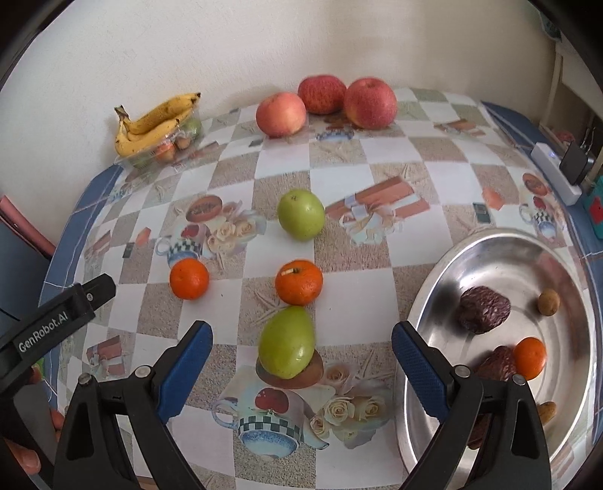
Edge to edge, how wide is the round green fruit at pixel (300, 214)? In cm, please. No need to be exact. Around 4 cm across.
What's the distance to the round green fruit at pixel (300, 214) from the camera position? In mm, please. I'd say 177 mm.
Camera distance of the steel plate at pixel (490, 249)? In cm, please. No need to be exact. Somewhere near 15 cm.
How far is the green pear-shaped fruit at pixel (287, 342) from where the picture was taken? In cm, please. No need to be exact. It's about 14 cm away.
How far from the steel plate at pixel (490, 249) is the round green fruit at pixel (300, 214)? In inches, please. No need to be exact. Around 7 in.
